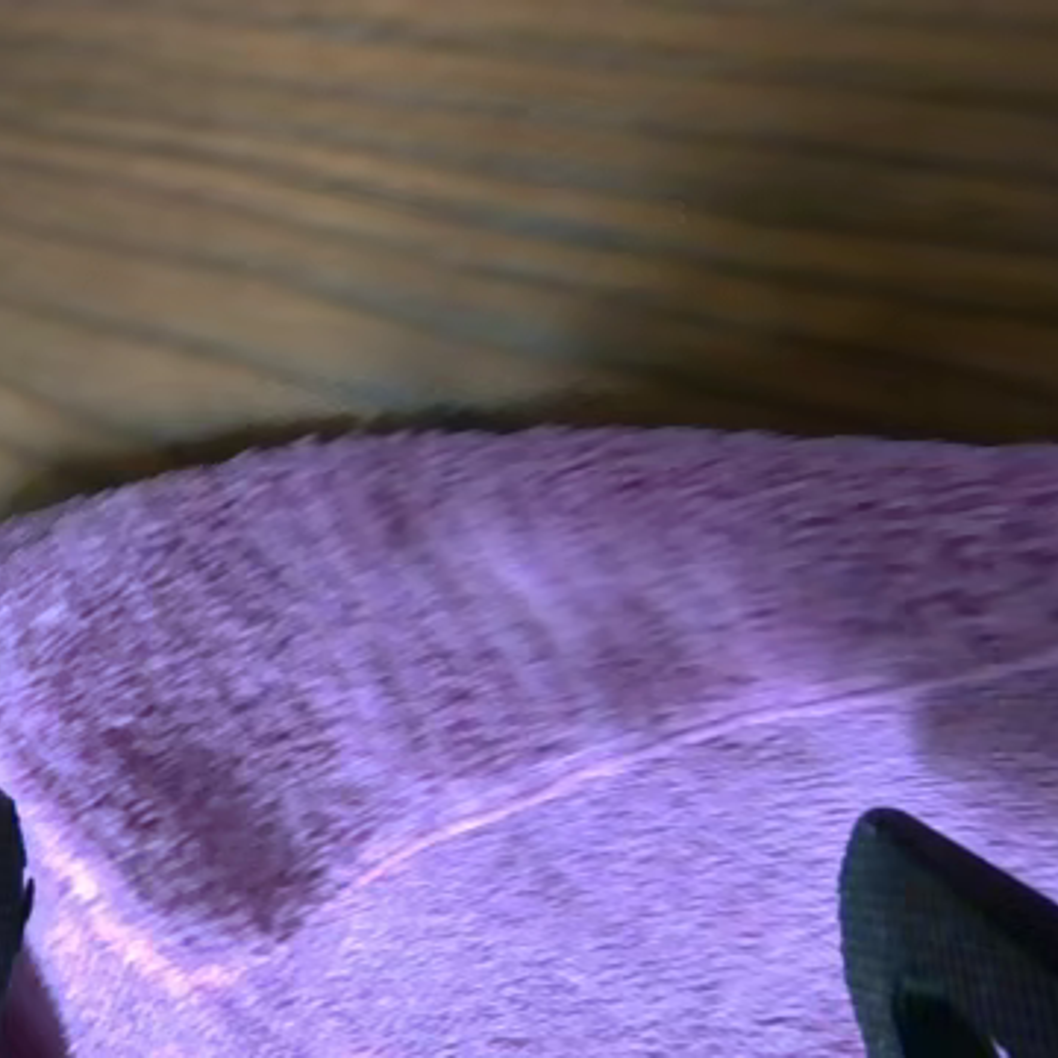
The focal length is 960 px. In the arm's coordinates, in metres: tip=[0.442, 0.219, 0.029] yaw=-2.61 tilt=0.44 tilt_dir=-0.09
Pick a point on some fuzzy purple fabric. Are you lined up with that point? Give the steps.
Fuzzy purple fabric: at (445, 709)
Spot straight below the gripper: (506, 763)
Gap right in the image ~ -0.008 m
Gap up in the image ~ 0.006 m
Image right, in the arm's axes = (cos(yaw), sin(yaw)) = (cos(-2.61), sin(-2.61)) = (-0.862, -0.507)
Image up, in the arm's axes = (-sin(yaw), cos(yaw)) = (0.507, -0.862)
Move = gap right * image right + gap up * image up = -0.008 * (-0.862, -0.507) + 0.006 * (0.507, -0.862) = (0.010, -0.001) m
Goal = tip + move = (0.442, 0.219) + (0.010, -0.001) = (0.452, 0.218) m
Distance to move = sqrt(0.010**2 + (-0.001)**2) = 0.010 m
Lined up (within 0.02 m)? 0.010 < 0.02, so yes
